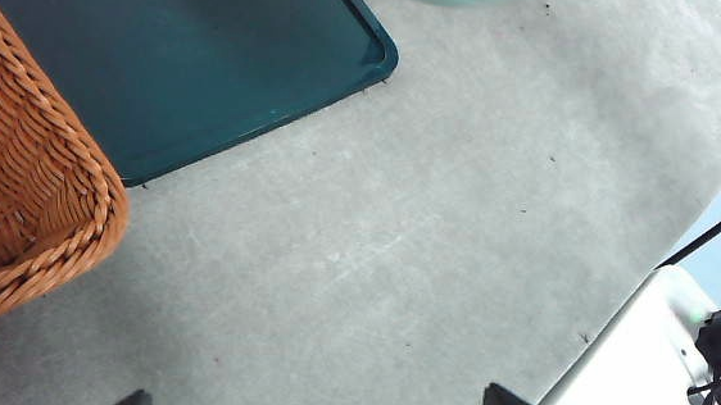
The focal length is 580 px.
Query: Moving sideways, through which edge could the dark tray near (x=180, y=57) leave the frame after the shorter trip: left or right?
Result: left
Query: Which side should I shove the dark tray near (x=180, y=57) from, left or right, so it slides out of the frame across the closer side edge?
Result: right
